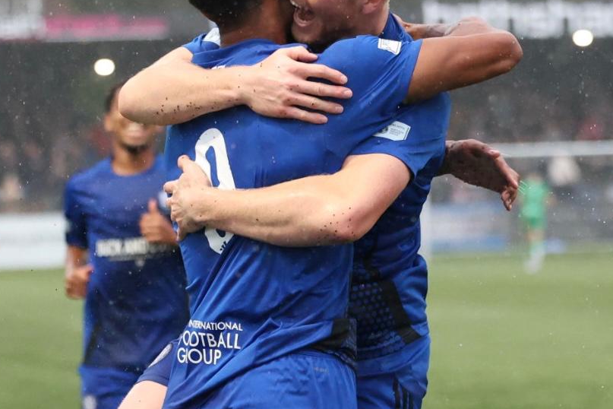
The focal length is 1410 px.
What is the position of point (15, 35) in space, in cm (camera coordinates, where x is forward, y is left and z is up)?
(3152, 650, 378)

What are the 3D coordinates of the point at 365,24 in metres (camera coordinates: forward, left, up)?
(3.03, -0.13, 0.39)

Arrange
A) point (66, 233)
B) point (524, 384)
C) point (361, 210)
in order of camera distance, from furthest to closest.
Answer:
1. point (524, 384)
2. point (66, 233)
3. point (361, 210)

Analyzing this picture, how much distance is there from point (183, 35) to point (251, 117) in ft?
93.8

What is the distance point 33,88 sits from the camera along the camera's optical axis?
34404 millimetres

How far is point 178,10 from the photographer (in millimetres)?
32767

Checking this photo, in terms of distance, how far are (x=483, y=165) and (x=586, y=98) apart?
32.5 metres

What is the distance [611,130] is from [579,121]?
0.99 meters

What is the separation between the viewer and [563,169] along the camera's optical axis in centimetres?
2723

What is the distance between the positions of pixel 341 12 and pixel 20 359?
10360 mm

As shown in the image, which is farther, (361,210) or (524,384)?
(524,384)

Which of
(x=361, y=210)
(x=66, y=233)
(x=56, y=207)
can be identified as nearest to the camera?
(x=361, y=210)

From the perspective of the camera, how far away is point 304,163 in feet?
9.20

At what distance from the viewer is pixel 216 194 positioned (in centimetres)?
279

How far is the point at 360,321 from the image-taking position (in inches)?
129

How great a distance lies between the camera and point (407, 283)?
3352 millimetres

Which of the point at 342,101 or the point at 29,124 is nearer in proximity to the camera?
the point at 342,101

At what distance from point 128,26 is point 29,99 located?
4486 millimetres

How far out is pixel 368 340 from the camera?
3.29 m

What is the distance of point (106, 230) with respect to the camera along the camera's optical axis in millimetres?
5990

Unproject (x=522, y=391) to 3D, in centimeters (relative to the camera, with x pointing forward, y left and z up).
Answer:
(1017, -156, -135)

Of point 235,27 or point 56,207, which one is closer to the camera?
point 235,27

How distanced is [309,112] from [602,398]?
24.4 feet
